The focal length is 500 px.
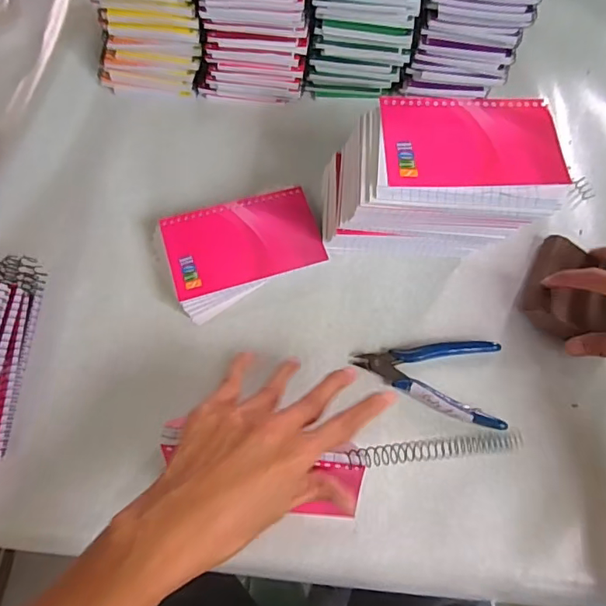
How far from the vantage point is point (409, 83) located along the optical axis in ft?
1.687

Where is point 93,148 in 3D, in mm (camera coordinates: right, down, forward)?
(-203, -150, 487)

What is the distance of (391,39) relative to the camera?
461 millimetres

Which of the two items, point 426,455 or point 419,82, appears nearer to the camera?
point 426,455

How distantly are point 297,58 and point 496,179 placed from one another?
227 millimetres

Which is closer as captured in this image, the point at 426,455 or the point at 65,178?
the point at 426,455

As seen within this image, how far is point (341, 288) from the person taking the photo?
440mm

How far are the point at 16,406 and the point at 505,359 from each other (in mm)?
394

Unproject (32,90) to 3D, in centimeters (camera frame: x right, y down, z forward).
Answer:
(-27.6, -21.7, 51.2)

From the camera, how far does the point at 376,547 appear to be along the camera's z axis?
36.3 cm

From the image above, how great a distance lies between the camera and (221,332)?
0.423 m

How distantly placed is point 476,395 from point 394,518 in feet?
0.385

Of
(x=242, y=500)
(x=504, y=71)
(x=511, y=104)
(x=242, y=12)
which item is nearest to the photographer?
(x=242, y=500)

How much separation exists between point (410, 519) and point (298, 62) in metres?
0.404

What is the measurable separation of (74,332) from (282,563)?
243 millimetres

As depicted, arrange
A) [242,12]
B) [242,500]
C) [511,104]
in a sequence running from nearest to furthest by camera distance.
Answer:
[242,500], [511,104], [242,12]

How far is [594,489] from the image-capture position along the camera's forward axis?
1.264 feet

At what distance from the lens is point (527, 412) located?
1.320 ft

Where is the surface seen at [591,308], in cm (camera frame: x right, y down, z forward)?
(24.4, 0.5, 42.5)

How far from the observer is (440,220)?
1.242 feet

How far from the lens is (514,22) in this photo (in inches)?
17.47

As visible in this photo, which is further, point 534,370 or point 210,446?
point 534,370

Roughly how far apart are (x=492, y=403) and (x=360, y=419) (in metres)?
0.141
